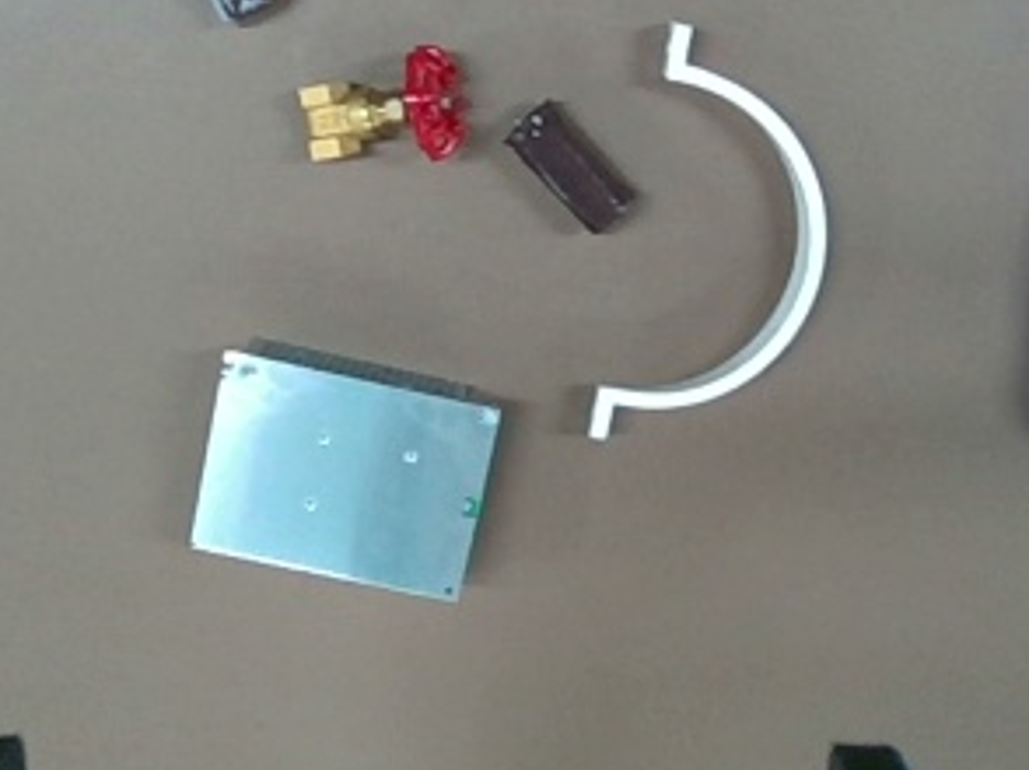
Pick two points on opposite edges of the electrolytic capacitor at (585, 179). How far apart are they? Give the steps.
Physical size ≈ 6.6 cm
Endpoints: (525, 114), (622, 220)
Size in the image = sqrt((622 - 525)^2 + (220 - 114)^2) = 144 px
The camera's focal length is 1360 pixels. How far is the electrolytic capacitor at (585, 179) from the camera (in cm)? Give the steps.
Depth = focal length * physical size / size in the image = 1360 * 6.6 / 144 = 62.3 cm
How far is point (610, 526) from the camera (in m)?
0.679
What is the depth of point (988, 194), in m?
0.649
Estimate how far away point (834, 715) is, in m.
0.698
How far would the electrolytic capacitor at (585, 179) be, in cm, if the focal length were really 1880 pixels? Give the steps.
Depth = focal length * physical size / size in the image = 1880 * 6.6 / 144 = 86.2 cm
